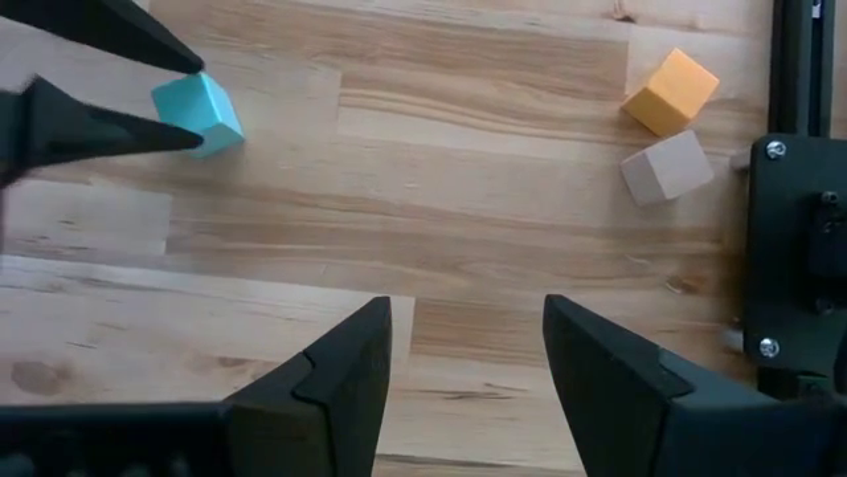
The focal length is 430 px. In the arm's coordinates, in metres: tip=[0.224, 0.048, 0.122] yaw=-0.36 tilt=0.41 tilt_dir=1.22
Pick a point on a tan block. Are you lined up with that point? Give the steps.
Tan block: pixel (666, 167)
Going straight down, the gripper lands at: (450, 284)
Error right in the picture ~ 0.113 m
Error up in the picture ~ 0.063 m
Picture right, in the arm's axes = (cos(yaw), sin(yaw)) = (cos(-0.36), sin(-0.36)) = (0.936, -0.352)
Picture up, in the arm's axes = (-sin(yaw), cos(yaw)) = (0.352, 0.936)
Move = error right * picture right + error up * picture up = 0.113 * (0.936, -0.352) + 0.063 * (0.352, 0.936) = (0.128, 0.019) m
New position = tip + move = (0.224, 0.048) + (0.128, 0.019) = (0.352, 0.067) m
Length of the move = sqrt(0.128**2 + 0.019**2) = 0.129 m
Lined up (within 0.02 m)? 0.129 >= 0.02, so no
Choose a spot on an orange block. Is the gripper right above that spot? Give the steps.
Orange block: pixel (674, 89)
Going straight down, the gripper lands at: (450, 284)
Error right in the picture ~ 0.119 m
Error up in the picture ~ 0.106 m
Picture right, in the arm's axes = (cos(yaw), sin(yaw)) = (cos(-0.36), sin(-0.36)) = (0.936, -0.352)
Picture up, in the arm's axes = (-sin(yaw), cos(yaw)) = (0.352, 0.936)
Move = error right * picture right + error up * picture up = 0.119 * (0.936, -0.352) + 0.106 * (0.352, 0.936) = (0.149, 0.057) m
New position = tip + move = (0.224, 0.048) + (0.149, 0.057) = (0.373, 0.105) m
Length of the move = sqrt(0.149**2 + 0.057**2) = 0.160 m
Lined up (within 0.02 m)? 0.160 >= 0.02, so no
